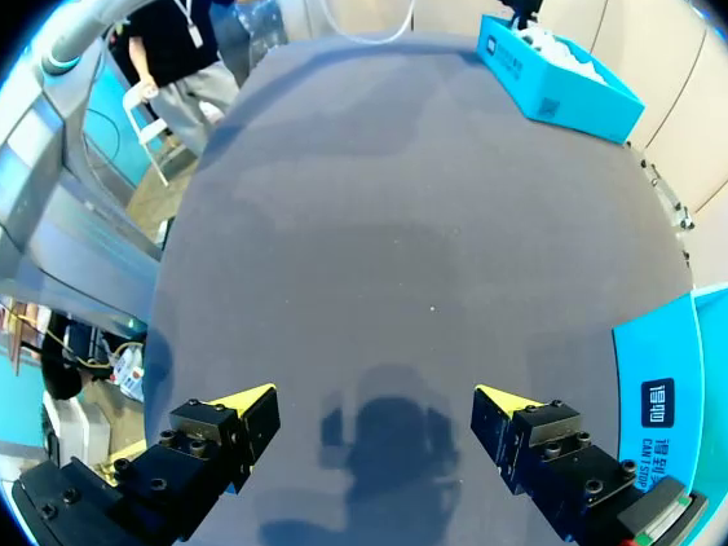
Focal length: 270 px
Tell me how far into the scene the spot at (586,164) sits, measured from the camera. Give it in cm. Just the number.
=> 34.7
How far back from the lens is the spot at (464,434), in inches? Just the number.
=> 8.8
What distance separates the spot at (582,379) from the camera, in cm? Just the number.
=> 22.2
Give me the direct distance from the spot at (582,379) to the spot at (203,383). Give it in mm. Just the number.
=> 452
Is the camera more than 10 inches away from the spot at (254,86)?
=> yes
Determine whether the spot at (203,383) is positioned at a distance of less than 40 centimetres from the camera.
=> yes
